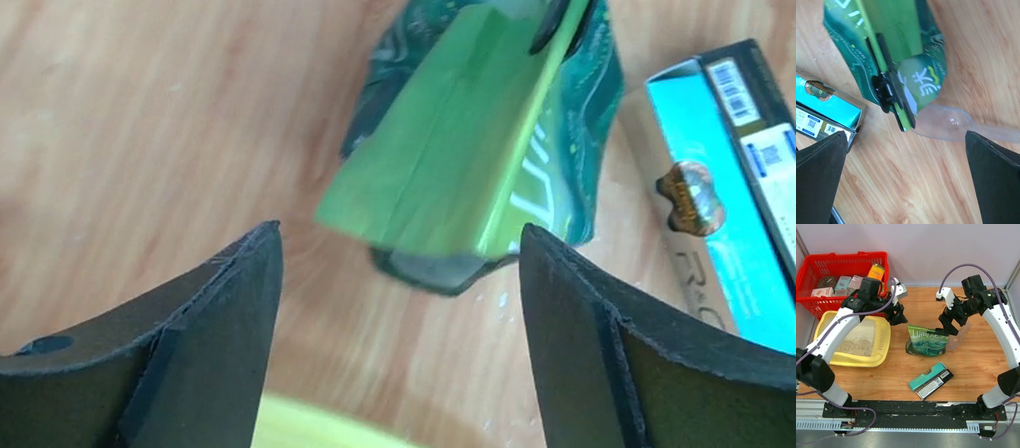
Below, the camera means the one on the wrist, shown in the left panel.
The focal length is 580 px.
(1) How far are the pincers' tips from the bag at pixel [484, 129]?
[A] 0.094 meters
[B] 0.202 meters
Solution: A
